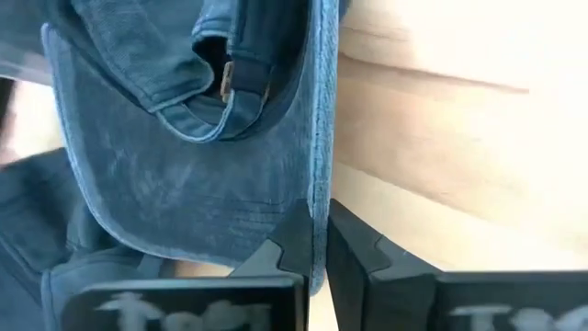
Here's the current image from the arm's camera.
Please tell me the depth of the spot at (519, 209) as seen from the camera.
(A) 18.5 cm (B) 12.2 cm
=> (B)
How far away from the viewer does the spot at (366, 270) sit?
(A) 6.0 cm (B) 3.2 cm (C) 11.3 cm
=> (A)
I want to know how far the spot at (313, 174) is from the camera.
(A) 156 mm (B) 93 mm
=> (B)
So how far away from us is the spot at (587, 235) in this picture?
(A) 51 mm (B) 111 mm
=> (B)
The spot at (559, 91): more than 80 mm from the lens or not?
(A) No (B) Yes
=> (B)
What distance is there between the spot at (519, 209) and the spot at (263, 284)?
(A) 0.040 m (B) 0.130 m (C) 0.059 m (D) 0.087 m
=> (B)
